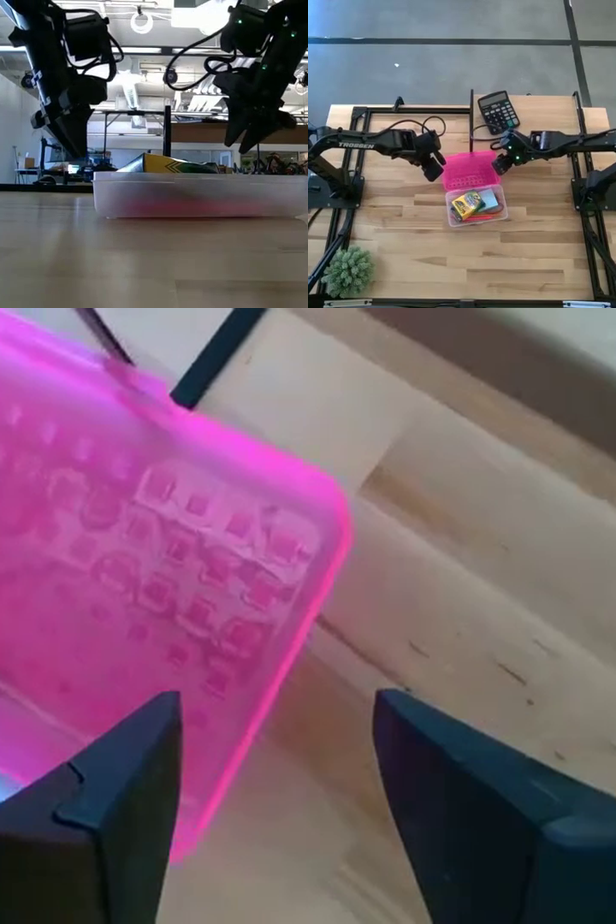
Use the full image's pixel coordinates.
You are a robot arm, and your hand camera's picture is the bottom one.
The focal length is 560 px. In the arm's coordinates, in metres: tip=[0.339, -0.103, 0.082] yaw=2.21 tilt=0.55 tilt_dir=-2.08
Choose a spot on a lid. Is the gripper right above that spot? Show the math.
Lid: pixel (46, 556)
Where the gripper would land: (329, 706)
Offset right in the image ≈ -0.109 m
Offset up in the image ≈ 0.058 m
Image right, in the arm's axes = (cos(yaw), sin(yaw)) = (cos(2.21), sin(2.21)) = (-0.597, 0.803)
Image up, in the arm's axes = (-sin(yaw), cos(yaw)) = (-0.803, -0.597)
Move = offset right · image right + offset up · image up = -0.109 · (-0.597, 0.803) + 0.058 · (-0.803, -0.597) = (0.018, -0.122) m
Target = tip + move = (0.339, -0.103) + (0.018, -0.122) = (0.357, -0.225) m
Length of the move = √(0.018² + (-0.122)²) = 0.123 m
Lined up (within 0.02 m)? 0.123 ≥ 0.02, so no
